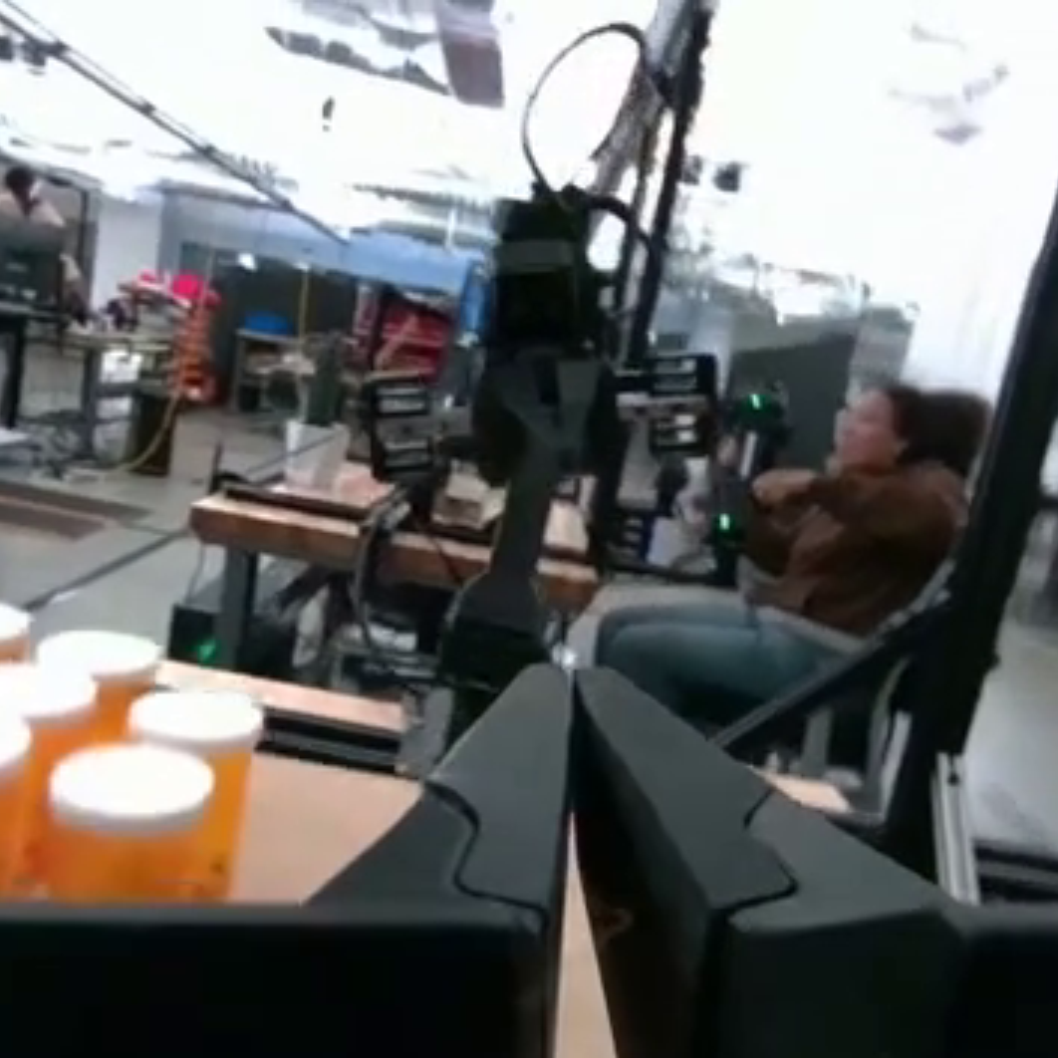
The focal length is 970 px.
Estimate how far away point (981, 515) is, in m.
0.753
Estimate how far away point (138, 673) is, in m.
0.374
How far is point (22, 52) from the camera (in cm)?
510.4
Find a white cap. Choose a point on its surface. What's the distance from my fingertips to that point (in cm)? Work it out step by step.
Where the fingertips would meet: at (585, 715), depth ≈ 11.0 cm
White cap: at (127, 787), depth ≈ 27.6 cm
Ahead = object depth − fingertip depth = 27.6 − 11.0 = 16.6 cm
Right of the fingertips ≈ -11.6 cm
Down from the fingertips ≈ 5.0 cm
Total distance = √(ahead² + right² + down²) = √(16.6² + (-11.6)² + 5.0²) = 20.9 cm
